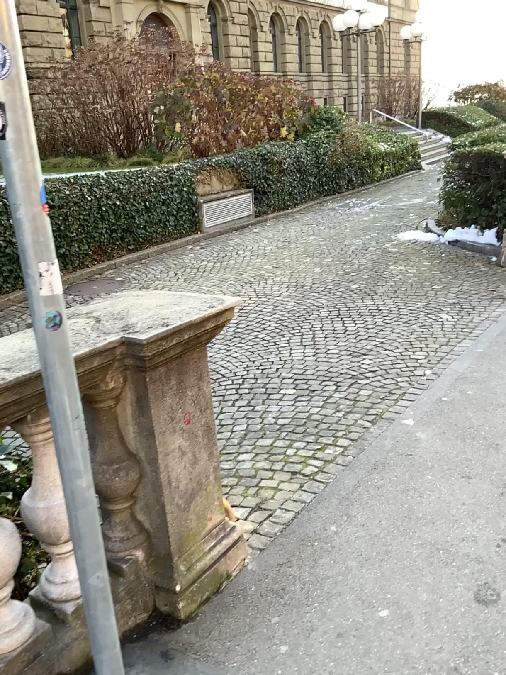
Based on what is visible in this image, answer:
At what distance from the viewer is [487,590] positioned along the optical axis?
7.84ft

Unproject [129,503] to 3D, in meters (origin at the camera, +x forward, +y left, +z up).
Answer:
(2.16, 0.41, -0.55)

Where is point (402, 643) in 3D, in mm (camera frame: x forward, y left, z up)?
(2151, -487, -994)

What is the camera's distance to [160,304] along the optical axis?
213 cm

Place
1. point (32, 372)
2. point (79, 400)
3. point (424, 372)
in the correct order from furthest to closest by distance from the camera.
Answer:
point (424, 372) → point (79, 400) → point (32, 372)

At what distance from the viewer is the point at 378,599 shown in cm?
235

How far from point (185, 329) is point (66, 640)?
100 centimetres

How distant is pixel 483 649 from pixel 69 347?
5.28 ft

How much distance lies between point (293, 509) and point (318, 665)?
0.95 metres

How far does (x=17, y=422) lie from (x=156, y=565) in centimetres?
84

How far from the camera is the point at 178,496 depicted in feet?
7.55

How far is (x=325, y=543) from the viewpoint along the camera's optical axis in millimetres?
2682

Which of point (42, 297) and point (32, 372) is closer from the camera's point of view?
point (42, 297)

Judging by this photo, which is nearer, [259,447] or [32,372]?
[32,372]

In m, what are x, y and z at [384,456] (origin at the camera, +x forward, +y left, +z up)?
(3.44, -0.68, -0.62)

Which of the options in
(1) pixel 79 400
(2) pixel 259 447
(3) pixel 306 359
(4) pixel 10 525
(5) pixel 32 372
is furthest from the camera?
(3) pixel 306 359

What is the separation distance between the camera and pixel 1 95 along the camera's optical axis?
1272 millimetres

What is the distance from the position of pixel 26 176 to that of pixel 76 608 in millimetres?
1326

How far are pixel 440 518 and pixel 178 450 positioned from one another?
1266mm

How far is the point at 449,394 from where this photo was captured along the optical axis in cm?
420

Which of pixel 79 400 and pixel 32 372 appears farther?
pixel 79 400

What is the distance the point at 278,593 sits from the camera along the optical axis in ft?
7.85

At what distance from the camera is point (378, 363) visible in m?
4.79
